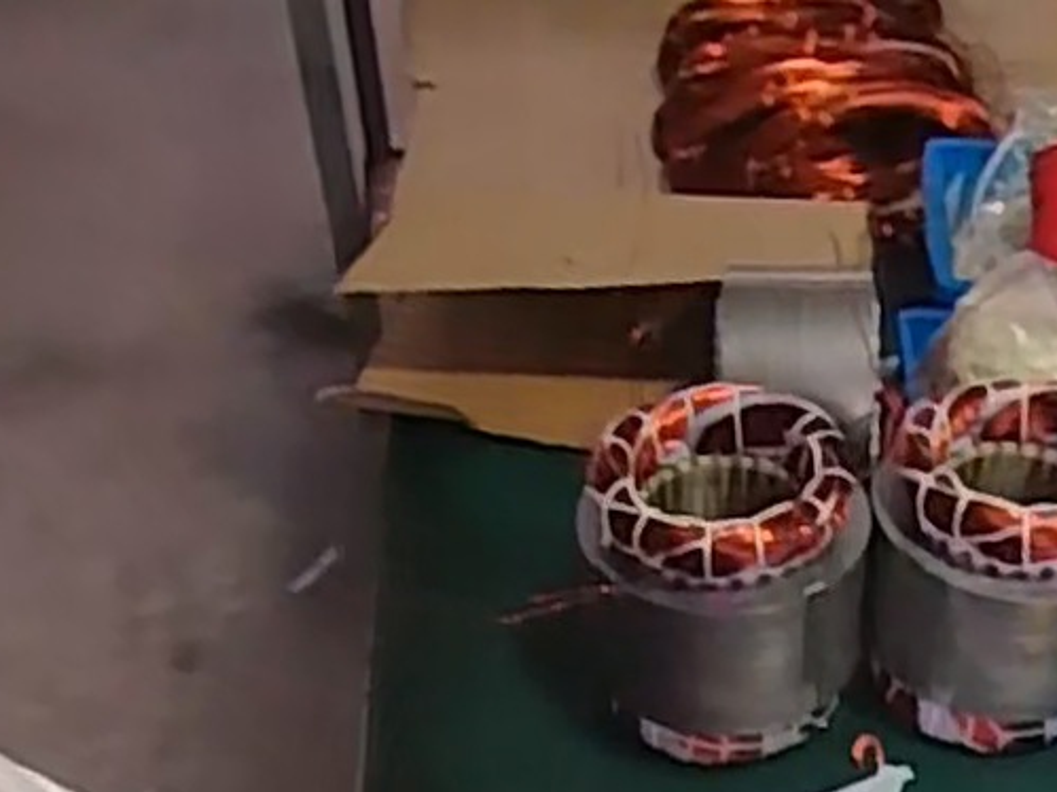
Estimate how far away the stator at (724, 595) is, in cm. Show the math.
Edges: (724, 381), (724, 764)
Physical span ≈ 20.9 cm
Apparent span = 764 - 381 = 383 px
Focal length ≈ 1590 px
Depth = focal length × physical span / apparent span = 1590 × 20.9 / 383 = 86.8 cm
